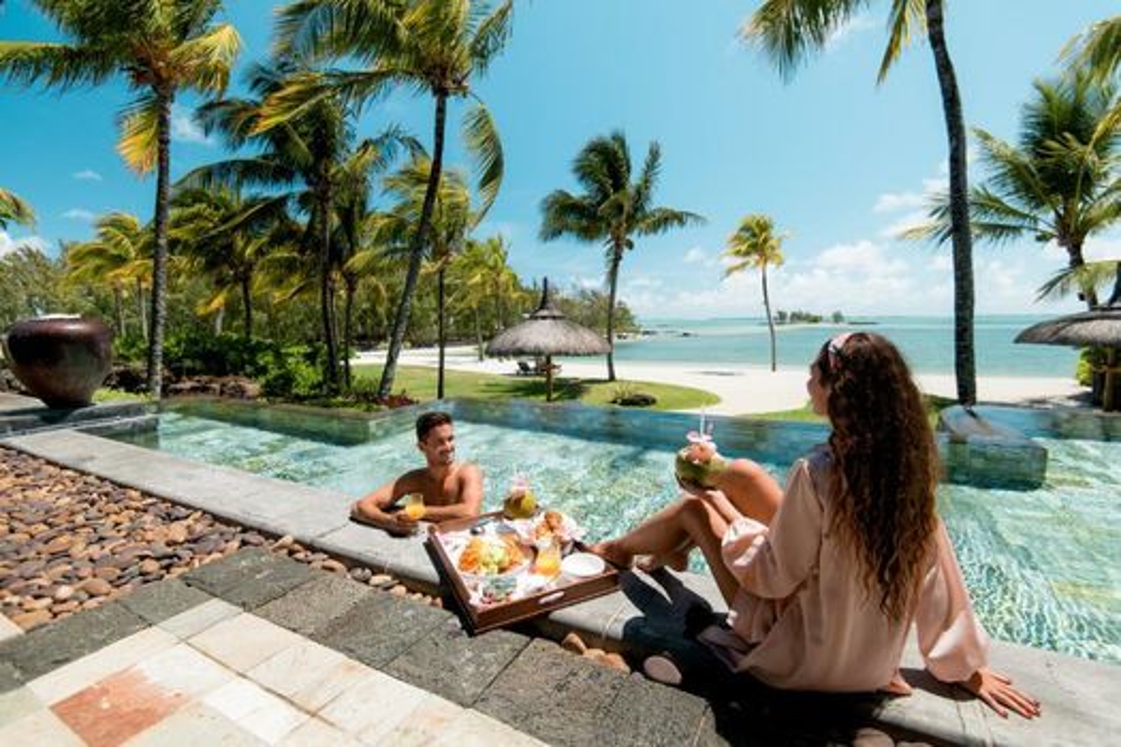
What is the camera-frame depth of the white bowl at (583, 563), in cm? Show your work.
Edges: (560, 565), (606, 565)
Physical size parallel to the image plane ≈ 25.8 cm
Apparent size = 606 - 560 = 46 px
Focal length ≈ 500 px
Depth = focal length * physical size / apparent size = 500 * 25.8 / 46 = 280.4 cm
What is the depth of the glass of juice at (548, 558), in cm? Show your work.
Edges: (549, 538), (549, 578)
Physical size parallel to the image plane ≈ 21.8 cm
Apparent size = 578 - 538 = 40 px
Depth = focal length * physical size / apparent size = 500 * 21.8 / 40 = 272.5 cm
